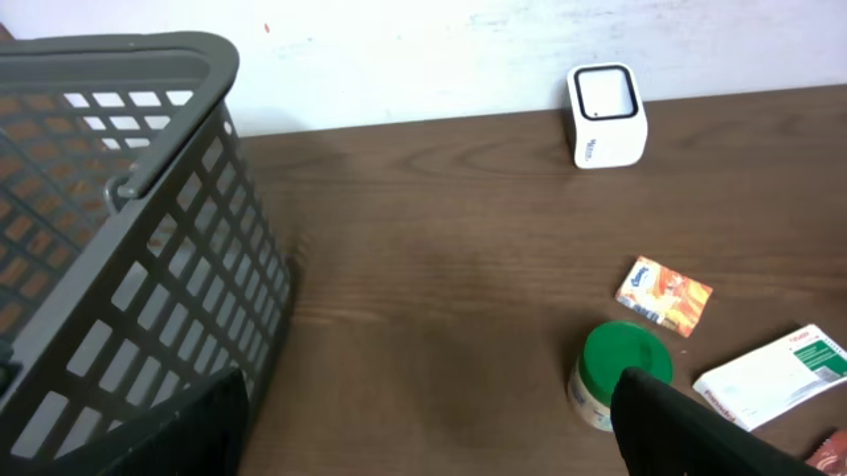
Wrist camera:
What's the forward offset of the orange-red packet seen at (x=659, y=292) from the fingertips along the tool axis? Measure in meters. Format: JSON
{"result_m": 0.280}
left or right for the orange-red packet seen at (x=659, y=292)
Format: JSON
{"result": "right"}
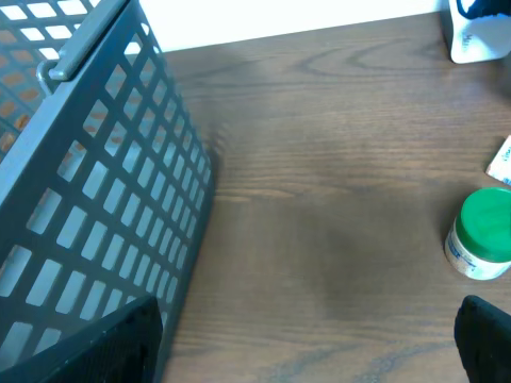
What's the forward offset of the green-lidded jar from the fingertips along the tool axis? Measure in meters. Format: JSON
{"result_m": 0.187}
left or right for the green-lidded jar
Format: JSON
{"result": "right"}
